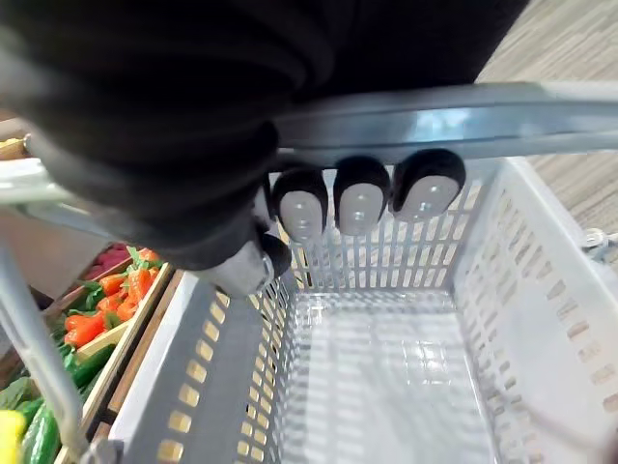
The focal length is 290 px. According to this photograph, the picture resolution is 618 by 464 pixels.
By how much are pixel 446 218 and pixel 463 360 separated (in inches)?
6.24

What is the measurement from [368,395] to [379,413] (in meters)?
0.019

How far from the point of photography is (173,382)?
158 millimetres

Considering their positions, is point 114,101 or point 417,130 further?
point 417,130

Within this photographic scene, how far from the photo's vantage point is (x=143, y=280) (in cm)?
76.1

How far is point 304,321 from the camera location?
1.213ft

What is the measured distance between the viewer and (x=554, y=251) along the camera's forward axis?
0.161 m

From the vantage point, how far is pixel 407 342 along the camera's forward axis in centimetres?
33.8

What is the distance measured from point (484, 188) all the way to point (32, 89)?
0.908 ft

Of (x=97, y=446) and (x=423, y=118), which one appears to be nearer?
(x=423, y=118)

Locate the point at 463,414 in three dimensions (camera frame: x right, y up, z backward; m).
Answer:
(0.159, -0.168, -0.286)

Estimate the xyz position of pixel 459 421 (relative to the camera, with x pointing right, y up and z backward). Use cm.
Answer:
(15.4, -17.4, -28.4)

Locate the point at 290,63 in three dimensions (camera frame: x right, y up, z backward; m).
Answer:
(-0.002, 0.031, -0.051)

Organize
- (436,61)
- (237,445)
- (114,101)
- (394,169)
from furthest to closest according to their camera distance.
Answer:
(237,445)
(394,169)
(436,61)
(114,101)

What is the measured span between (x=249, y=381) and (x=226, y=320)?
7.4 centimetres

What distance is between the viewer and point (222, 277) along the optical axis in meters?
0.085

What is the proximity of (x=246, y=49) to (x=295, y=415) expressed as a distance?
35.2 centimetres

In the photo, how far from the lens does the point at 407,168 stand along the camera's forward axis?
0.086 meters

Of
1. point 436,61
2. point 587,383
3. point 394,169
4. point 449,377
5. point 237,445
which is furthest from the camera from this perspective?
point 449,377

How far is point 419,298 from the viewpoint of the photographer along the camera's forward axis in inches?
14.07

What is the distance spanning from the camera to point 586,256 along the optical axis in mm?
138

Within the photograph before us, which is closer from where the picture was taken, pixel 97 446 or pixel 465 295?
pixel 97 446

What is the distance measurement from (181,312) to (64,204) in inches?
3.28
